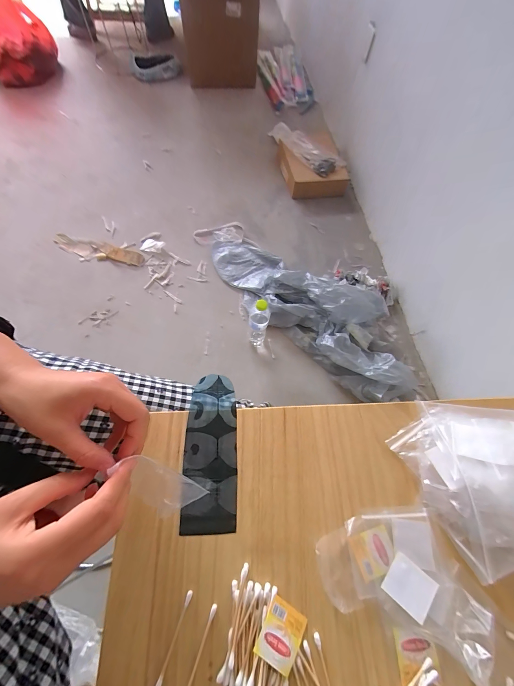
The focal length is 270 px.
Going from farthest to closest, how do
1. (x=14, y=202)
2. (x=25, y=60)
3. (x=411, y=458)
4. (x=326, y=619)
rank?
(x=25, y=60)
(x=14, y=202)
(x=411, y=458)
(x=326, y=619)

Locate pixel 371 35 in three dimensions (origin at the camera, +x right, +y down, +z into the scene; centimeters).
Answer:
(41.2, -110.8, 97.7)

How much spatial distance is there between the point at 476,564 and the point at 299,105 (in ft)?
6.689

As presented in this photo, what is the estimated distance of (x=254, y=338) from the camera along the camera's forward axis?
37.66 inches

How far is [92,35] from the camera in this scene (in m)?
1.767

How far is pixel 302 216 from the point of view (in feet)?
3.985

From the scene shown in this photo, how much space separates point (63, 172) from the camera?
1.323 meters

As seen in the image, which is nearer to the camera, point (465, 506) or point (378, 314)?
point (465, 506)

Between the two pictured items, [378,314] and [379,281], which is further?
[379,281]

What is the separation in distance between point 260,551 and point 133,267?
107.5 centimetres

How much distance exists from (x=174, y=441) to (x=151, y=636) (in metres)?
0.171

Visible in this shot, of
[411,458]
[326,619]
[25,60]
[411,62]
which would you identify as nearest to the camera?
[326,619]

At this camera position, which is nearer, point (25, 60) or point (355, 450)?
point (355, 450)

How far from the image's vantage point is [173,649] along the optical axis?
0.249 metres

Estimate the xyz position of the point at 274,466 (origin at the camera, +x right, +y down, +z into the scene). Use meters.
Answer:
(0.021, 0.143, 0.314)

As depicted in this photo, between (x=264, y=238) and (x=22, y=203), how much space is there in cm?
111.8

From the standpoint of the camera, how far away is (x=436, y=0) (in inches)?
22.33

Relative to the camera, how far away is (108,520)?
0.206 m

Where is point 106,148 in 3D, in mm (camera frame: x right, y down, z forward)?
(-773, -999, 1390)

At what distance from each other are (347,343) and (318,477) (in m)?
0.599

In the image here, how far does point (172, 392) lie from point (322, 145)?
4.595 ft

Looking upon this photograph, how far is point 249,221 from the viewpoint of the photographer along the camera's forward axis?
119.9 cm

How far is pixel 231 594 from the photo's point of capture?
0.264 m
